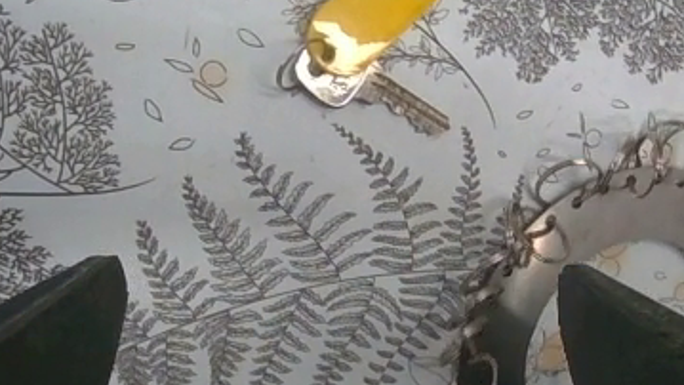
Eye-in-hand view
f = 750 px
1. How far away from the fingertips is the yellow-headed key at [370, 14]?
3.7 in.
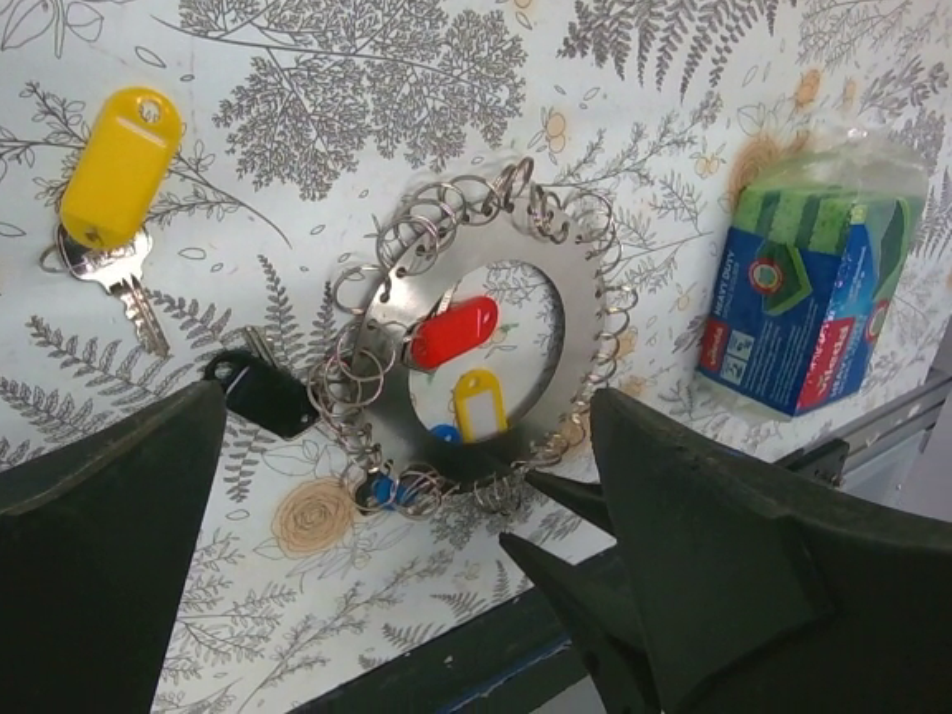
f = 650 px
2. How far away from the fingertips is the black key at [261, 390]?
4.0 in.
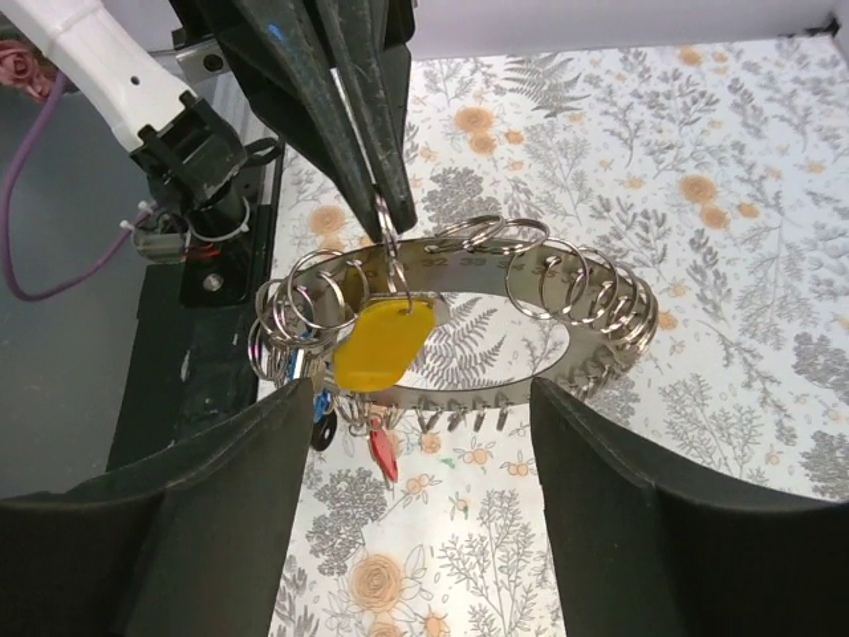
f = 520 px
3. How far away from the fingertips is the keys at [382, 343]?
0.7 in.
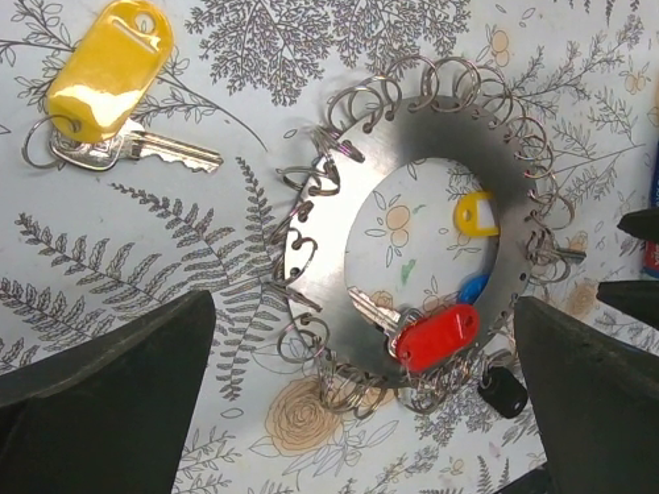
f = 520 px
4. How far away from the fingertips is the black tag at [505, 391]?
7.3 in.
